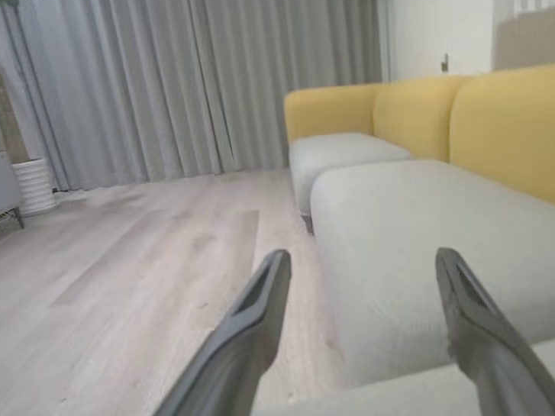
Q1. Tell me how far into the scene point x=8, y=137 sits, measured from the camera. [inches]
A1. approximately 112.4 inches

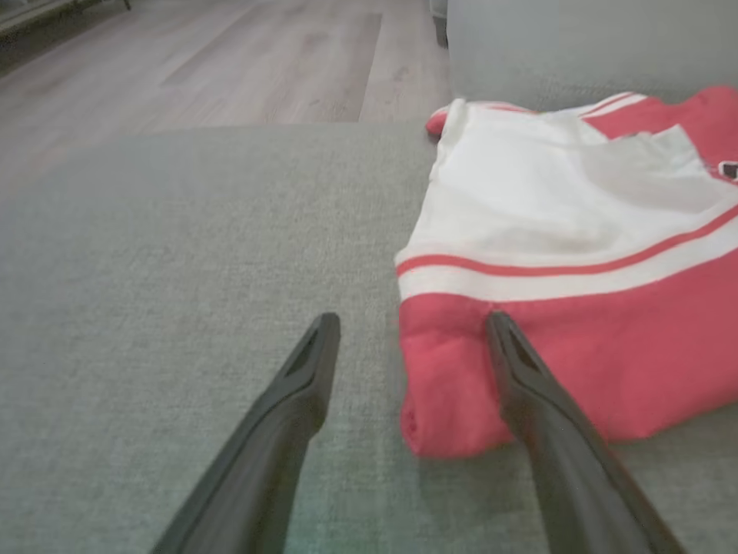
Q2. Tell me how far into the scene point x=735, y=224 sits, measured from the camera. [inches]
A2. approximately 4.9 inches

